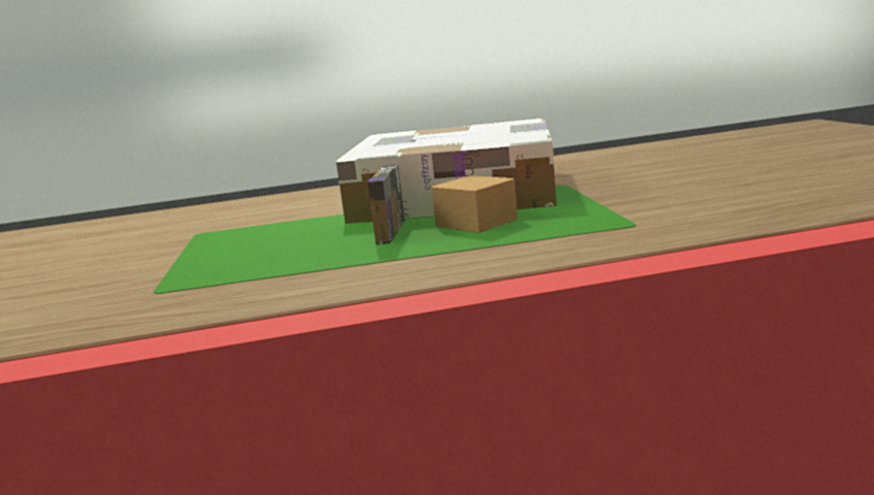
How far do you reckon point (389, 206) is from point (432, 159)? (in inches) 4.1 in
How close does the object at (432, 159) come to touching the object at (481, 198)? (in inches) 0.2 in
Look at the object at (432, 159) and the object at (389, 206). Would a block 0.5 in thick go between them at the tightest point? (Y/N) N
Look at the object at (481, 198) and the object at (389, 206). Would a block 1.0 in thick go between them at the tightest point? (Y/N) Y
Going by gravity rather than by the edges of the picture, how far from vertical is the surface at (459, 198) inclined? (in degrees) 0 deg
